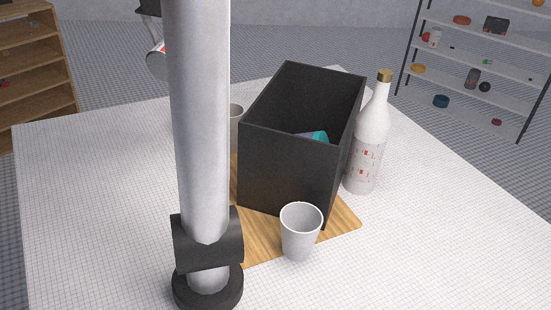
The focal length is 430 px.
line length the cup at pixel (x=301, y=222) to the bottle at pixel (x=369, y=139):
22.9 cm
farther item, pixel (x=323, y=214) vs pixel (x=232, y=166):
Pixel (x=232, y=166)
line length pixel (x=263, y=198) to pixel (x=208, y=306):
26.9 cm
the cup at pixel (x=301, y=222) camera distance:
86.2 cm
direct distance pixel (x=323, y=214)–pixel (x=243, y=250):
26.1 cm
front-most of the bottle at pixel (x=369, y=139), pixel (x=237, y=262):
Pixel (x=237, y=262)
distance between pixel (x=232, y=166) and pixel (x=254, y=163):
20.3 cm
pixel (x=254, y=163) observed depth:
86.6 cm
